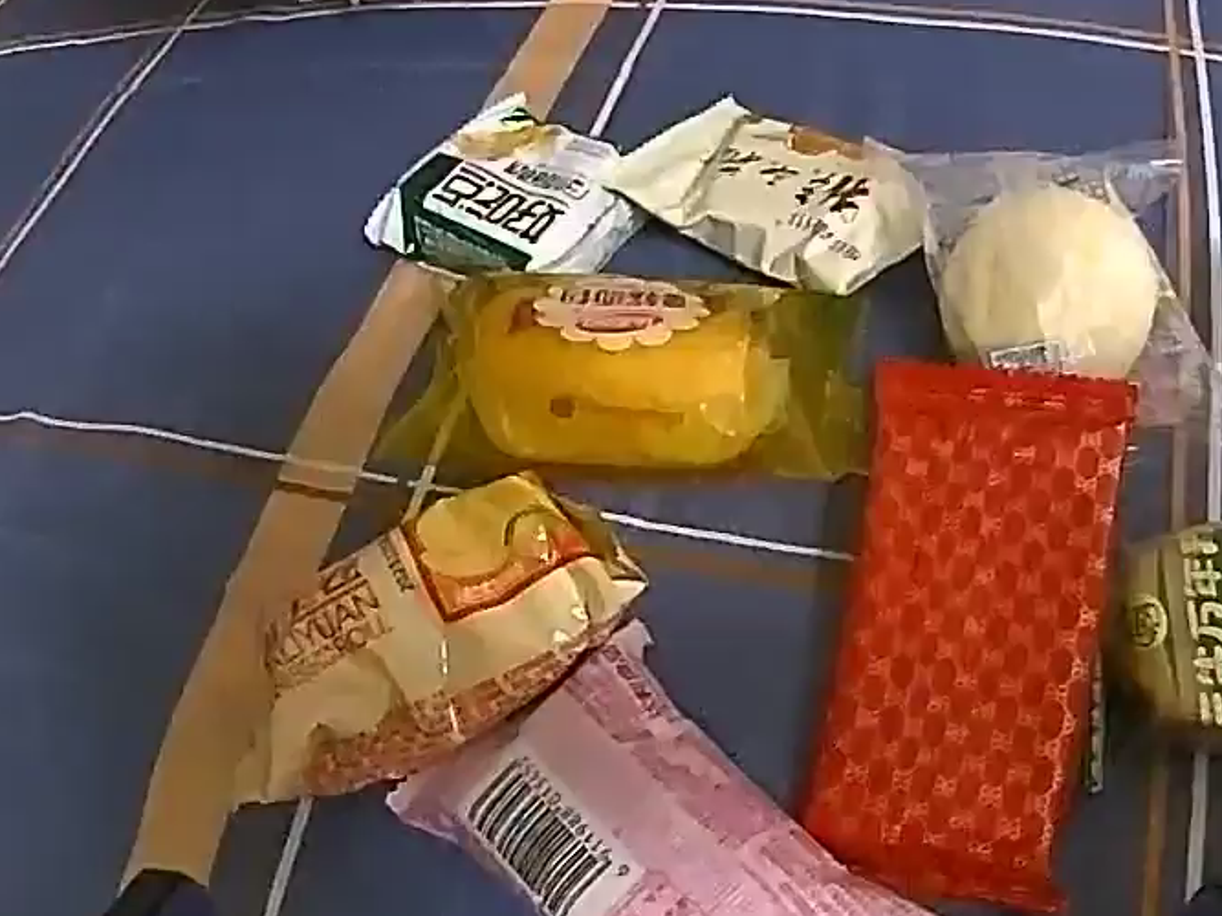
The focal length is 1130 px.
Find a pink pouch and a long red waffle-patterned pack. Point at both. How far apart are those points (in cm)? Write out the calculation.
Pink pouch: pixel (684, 915), depth: about 19.1 cm
Long red waffle-patterned pack: pixel (968, 631), depth: about 22.8 cm
Difference in the image plane: about 7.5 cm
Depth difference = 22.8 - 19.1 = 3.7 cm
Straight-line distance = sqrt(difference in the image plane^2 + depth difference^2) = sqrt(7.5^2 + 3.7^2) = 8.4 cm
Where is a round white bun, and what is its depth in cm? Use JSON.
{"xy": [1050, 292], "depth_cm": 25.0}
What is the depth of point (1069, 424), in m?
0.236
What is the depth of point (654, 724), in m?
0.221
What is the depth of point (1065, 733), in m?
0.214
